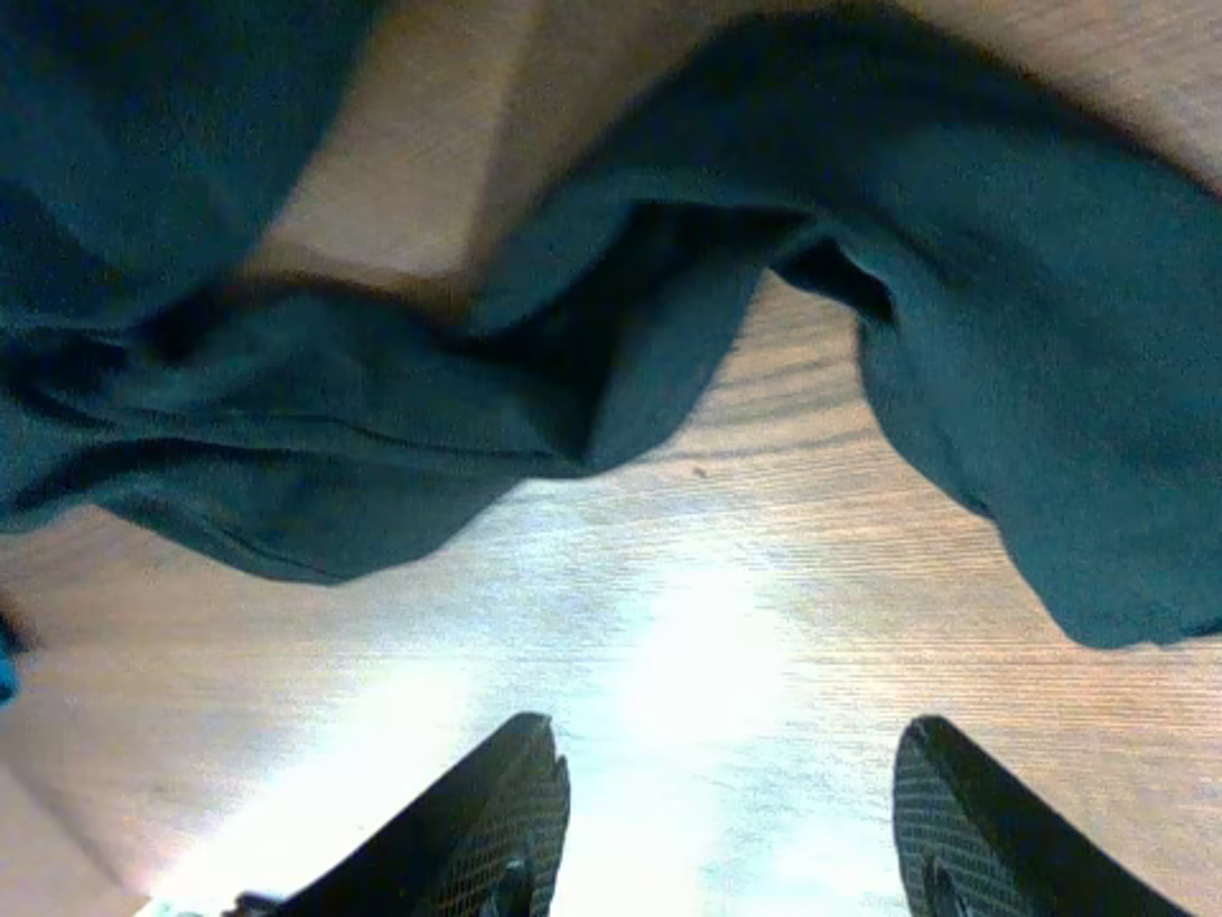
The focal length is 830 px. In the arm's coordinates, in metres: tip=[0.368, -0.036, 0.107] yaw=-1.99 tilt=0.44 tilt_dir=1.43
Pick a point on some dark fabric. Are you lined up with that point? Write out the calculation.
Dark fabric: at (1144, 393)
Spot straight below the gripper: (933, 384)
Offset right in the image ≈ 0.041 m
Offset up in the image ≈ 0.004 m
Image right, in the arm's axes = (cos(yaw), sin(yaw)) = (cos(-1.99), sin(-1.99)) = (-0.407, -0.913)
Image up, in the arm's axes = (-sin(yaw), cos(yaw)) = (0.913, -0.407)
Move = offset right * image right + offset up * image up = 0.041 * (-0.407, -0.913) + 0.004 * (0.913, -0.407) = (-0.013, -0.039) m
New position = tip + move = (0.368, -0.036) + (-0.013, -0.039) = (0.355, -0.075) m
Length of the move = sqrt((-0.013)^2 + (-0.039)^2) = 0.041 m
Lined up (within 0.02 m)? 0.041 >= 0.02, so no
